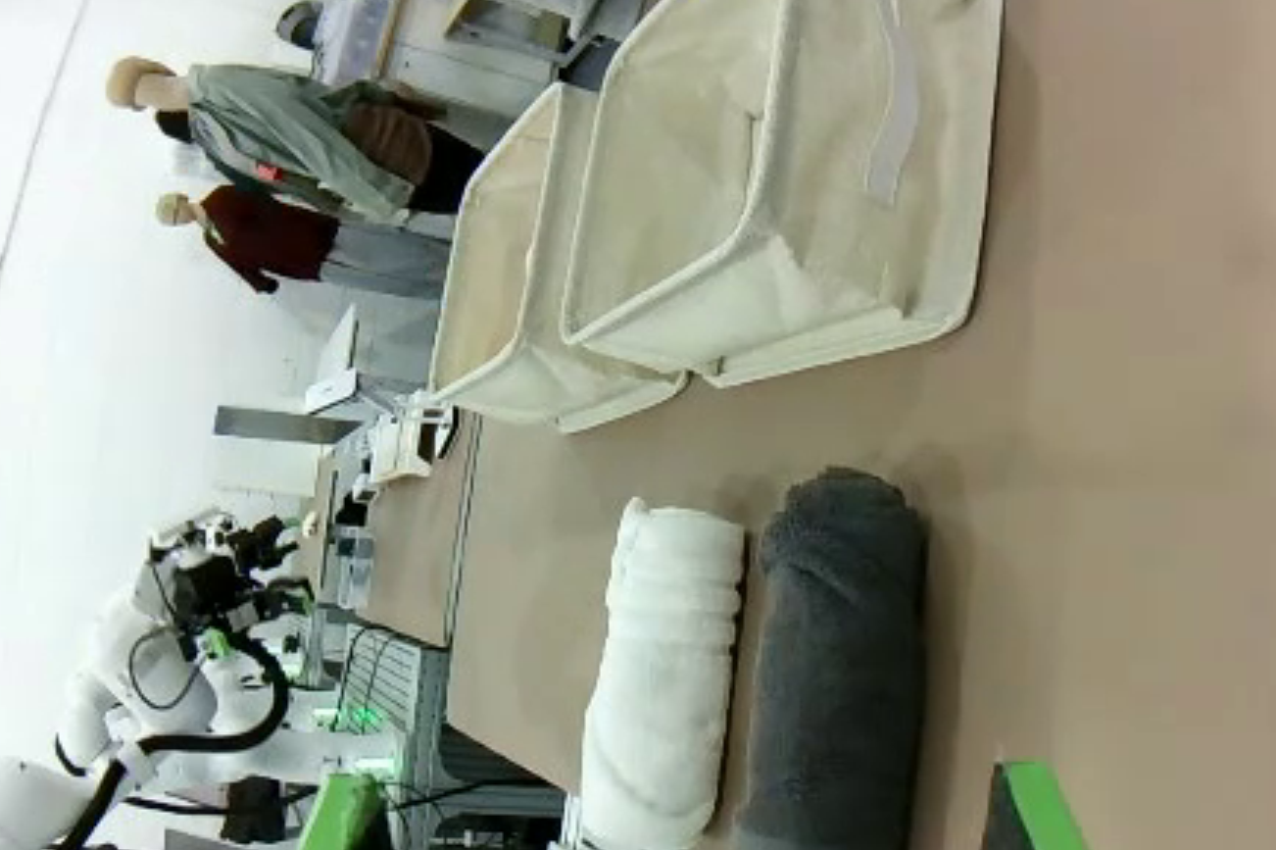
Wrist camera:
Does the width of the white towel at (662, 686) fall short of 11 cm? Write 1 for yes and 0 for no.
1

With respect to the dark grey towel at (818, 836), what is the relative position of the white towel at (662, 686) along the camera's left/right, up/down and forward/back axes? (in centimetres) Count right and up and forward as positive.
(-7.6, +4.3, +16.3)

